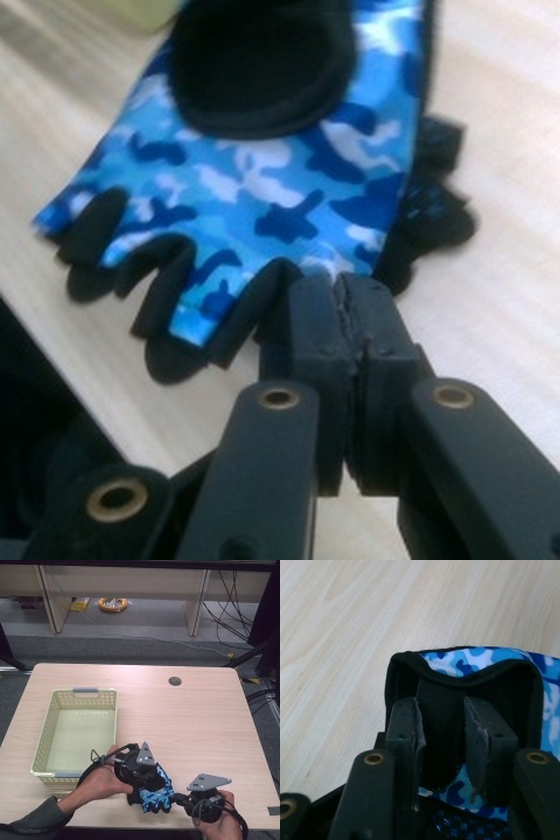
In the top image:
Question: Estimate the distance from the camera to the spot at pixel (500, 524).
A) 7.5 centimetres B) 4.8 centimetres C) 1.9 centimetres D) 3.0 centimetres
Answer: B

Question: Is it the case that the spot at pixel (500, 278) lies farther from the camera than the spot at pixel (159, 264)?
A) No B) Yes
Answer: B

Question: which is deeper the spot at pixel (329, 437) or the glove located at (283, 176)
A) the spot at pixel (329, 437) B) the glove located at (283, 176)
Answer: B

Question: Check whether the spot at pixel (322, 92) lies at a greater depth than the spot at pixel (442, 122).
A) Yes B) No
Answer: B

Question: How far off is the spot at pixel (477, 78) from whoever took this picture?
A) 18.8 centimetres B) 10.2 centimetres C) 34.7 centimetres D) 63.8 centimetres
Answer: A

